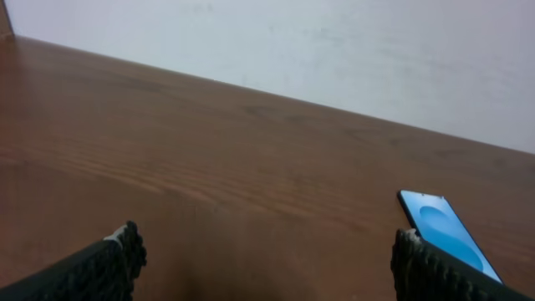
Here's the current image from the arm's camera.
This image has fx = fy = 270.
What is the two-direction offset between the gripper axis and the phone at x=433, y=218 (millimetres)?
215 to the right and 163 down

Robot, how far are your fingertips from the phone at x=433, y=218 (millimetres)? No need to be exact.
341

